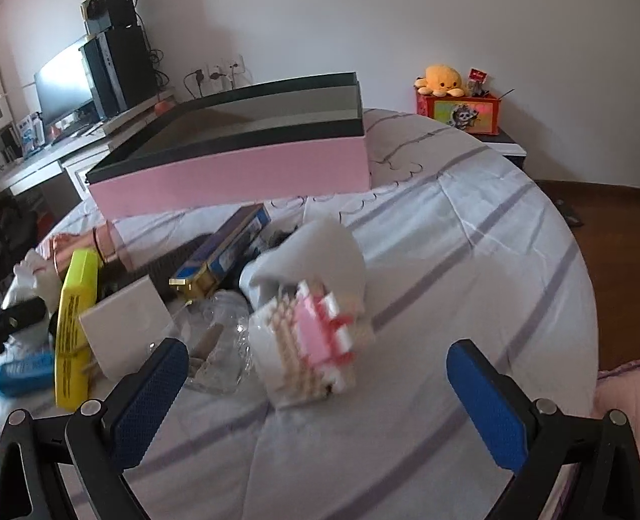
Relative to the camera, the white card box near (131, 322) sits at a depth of 136 millimeters.
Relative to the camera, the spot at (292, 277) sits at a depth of 123 millimeters.
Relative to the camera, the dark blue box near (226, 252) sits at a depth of 169 millimeters.
